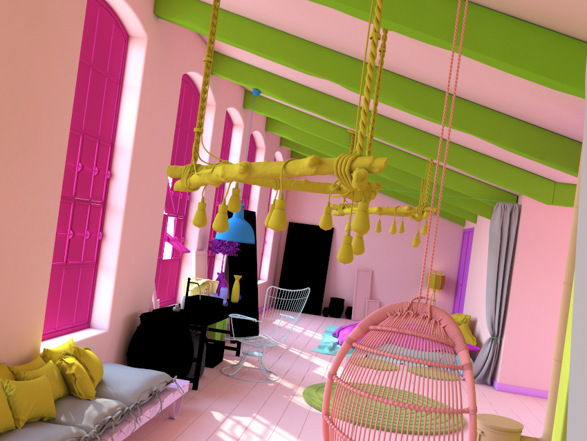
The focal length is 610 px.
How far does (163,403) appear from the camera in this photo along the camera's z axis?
5.31 metres

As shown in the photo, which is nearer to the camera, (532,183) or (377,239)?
(532,183)

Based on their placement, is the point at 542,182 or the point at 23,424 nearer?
the point at 23,424

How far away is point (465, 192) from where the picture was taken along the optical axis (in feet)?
31.3

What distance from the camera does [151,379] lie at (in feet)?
17.1

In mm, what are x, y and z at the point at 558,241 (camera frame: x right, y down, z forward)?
(3884, 316, 9005)

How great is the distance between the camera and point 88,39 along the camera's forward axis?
5327 mm

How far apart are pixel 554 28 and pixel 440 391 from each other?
218 cm

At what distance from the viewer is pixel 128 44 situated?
6047 millimetres

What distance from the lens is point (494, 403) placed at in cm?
816

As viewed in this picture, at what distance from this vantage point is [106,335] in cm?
590

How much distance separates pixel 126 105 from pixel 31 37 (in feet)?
6.21

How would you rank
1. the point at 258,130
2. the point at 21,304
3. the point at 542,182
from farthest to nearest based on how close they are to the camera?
the point at 258,130 → the point at 542,182 → the point at 21,304

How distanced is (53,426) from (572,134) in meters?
4.70

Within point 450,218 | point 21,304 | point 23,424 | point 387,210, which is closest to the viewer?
point 23,424

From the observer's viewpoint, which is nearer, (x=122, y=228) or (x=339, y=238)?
(x=122, y=228)

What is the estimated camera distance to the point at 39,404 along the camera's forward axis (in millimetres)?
3864

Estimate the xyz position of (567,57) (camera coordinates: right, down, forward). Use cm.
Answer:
(158, -94, 357)

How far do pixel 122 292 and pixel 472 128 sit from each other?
374 cm

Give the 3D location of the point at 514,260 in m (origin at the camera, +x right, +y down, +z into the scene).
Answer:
(3.28, 0.60, 9.09)

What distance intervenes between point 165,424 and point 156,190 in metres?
2.52

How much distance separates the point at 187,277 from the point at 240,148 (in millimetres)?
2770

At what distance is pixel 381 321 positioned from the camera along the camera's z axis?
10.7 ft
